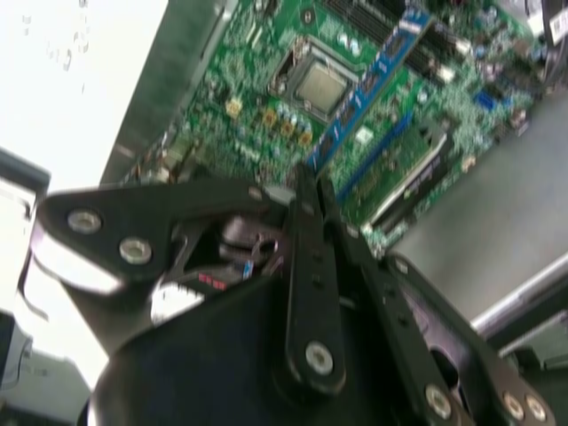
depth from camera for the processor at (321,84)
286 mm
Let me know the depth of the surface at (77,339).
72 mm
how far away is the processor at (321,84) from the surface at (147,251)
245 mm
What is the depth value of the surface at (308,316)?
74 mm
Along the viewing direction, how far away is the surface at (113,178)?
213 mm
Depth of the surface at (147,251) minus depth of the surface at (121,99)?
-86 mm
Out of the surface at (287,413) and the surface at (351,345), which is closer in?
the surface at (287,413)
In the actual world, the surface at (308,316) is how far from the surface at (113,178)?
181 mm
